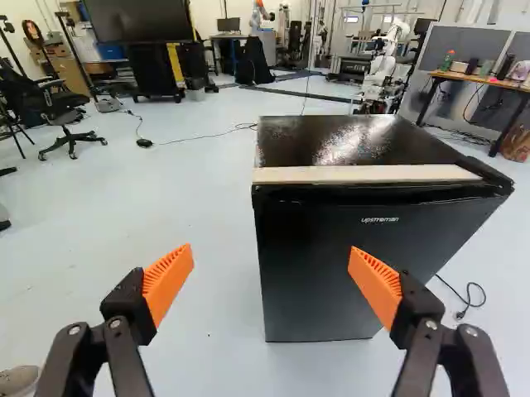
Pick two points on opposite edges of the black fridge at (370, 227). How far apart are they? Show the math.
Actual size: about 47.3 cm
Opposite edges: (256, 229), (480, 227)
Size in the image = sqrt((480 - 256)^2 + (229 - 227)^2) = 224 px
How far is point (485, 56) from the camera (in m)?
2.110
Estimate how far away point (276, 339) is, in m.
0.825
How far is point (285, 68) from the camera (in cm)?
679.1
